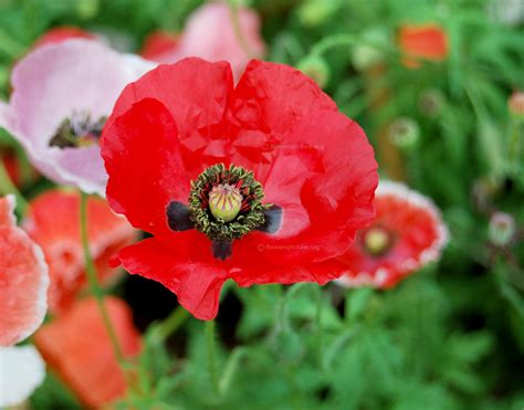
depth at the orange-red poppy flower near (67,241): 50.3 centimeters
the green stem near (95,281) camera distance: 43.1 centimeters
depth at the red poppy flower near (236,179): 37.5 centimeters
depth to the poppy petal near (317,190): 35.9 centimeters
